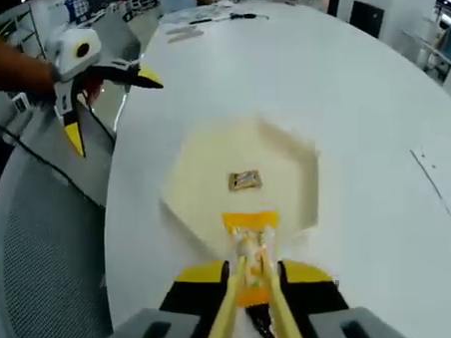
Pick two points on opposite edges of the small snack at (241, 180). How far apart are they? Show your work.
Physical size ≈ 4.3 cm
Opposite edges: (229, 182), (259, 178)
Size in the image = √((259 - 229)² + (182 - 178)²) = 30 px
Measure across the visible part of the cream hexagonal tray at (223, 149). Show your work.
Physical size ≈ 20.1 cm
Opposite edges: (166, 188), (317, 188)
Size in the image = 317 - 166 = 151 px
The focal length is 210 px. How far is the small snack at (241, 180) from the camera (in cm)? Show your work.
Distance from the camera = focal length × physical size / size in the image = 210 × 4.3 / 30 = 30.1 cm
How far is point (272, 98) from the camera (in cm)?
42.8
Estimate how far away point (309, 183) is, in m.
0.283
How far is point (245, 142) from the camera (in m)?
0.340
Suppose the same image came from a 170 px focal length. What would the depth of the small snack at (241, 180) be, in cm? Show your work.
Distance from the camera = focal length × physical size / size in the image = 170 × 4.3 / 30 = 24.4 cm
